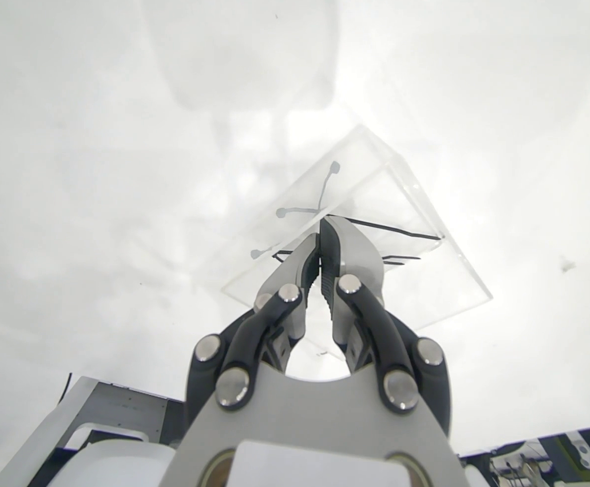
What is the depth value of the point at (157,66)?
Options: 89 mm | 45 mm | 178 mm | 355 mm
Answer: 89 mm
How far does the point at (510,23) sit from the point at (188,340)?
Options: 524 mm | 280 mm
Answer: 280 mm
From the camera, how far is the point at (170,4)?
Options: 149 mm | 77 mm
Answer: 77 mm
From where this photo was taken, how far away is the point at (532,205)?
Options: 55 mm | 110 mm | 28 mm
Answer: 110 mm
Tell me how far into the scene the point at (116,78) sits, measured from the camera.
Options: 45 mm | 93 mm | 192 mm
Answer: 93 mm
What's the distance to the point at (188,340) from the camera position?
Options: 213 mm | 66 mm | 119 mm
Answer: 213 mm
I'd like the distance from the camera to the point at (510,23).
Options: 36 mm | 68 mm | 10 mm | 20 mm
Answer: 68 mm
